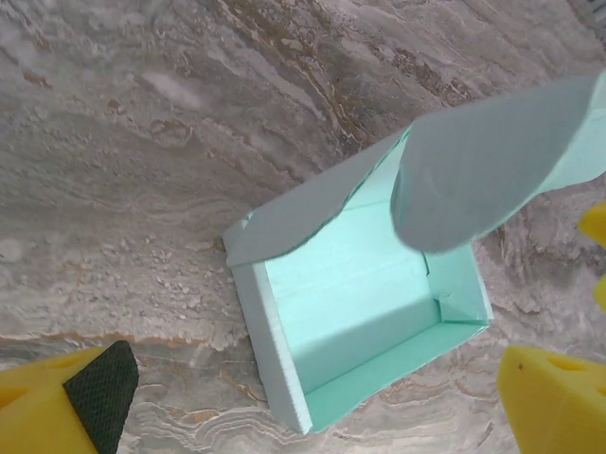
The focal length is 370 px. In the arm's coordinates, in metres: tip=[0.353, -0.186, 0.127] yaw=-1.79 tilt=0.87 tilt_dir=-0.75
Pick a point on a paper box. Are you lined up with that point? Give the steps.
Paper box: at (369, 302)
Where the gripper would land if it went straight down: (197, 349)
Gap right in the picture: about 0.109 m
Gap up in the picture: about 0.028 m
Picture right, in the arm's axes = (cos(yaw), sin(yaw)) = (cos(-1.79), sin(-1.79)) = (-0.217, -0.976)
Picture up, in the arm's axes = (-sin(yaw), cos(yaw)) = (0.976, -0.217)
Move = gap right * picture right + gap up * picture up = 0.109 * (-0.217, -0.976) + 0.028 * (0.976, -0.217) = (0.004, -0.112) m
Target = tip + move = (0.353, -0.186) + (0.004, -0.112) = (0.357, -0.298) m
Distance to move = sqrt(0.004^2 + (-0.112)^2) = 0.112 m
Lined up (within 0.02 m)? 0.112 >= 0.02, so no
